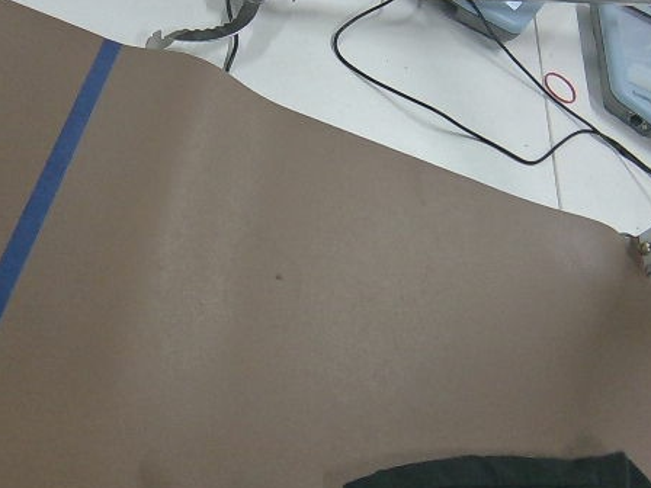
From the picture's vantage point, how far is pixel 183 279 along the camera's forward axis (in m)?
0.322

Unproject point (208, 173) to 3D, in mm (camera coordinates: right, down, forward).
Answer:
(-63, -38, 358)

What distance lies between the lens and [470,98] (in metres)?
0.666

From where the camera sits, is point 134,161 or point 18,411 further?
point 134,161

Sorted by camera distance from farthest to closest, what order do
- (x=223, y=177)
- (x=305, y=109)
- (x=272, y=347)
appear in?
(x=305, y=109), (x=223, y=177), (x=272, y=347)

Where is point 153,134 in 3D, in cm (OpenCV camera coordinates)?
(-9.2, -5.8, 35.5)

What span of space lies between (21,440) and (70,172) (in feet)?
0.421

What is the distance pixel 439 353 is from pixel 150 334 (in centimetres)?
15.2

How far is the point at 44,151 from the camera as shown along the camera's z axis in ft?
1.062

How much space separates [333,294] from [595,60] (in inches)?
23.53

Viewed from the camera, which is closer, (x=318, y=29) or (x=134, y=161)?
(x=134, y=161)

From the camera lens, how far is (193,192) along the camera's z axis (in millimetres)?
348

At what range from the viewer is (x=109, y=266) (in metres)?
0.309

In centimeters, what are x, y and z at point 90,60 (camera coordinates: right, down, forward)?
(-12.9, -10.1, 36.2)

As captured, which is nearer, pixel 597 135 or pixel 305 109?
pixel 305 109

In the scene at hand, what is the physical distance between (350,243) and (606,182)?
16.28 inches

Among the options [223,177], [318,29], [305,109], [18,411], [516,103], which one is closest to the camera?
[18,411]

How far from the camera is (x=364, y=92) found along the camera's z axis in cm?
60.6

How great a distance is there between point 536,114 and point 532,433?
1.386 feet

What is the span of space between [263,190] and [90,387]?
0.140m

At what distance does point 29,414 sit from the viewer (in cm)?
26.5

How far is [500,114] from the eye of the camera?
67.3cm

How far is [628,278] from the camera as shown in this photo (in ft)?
1.492
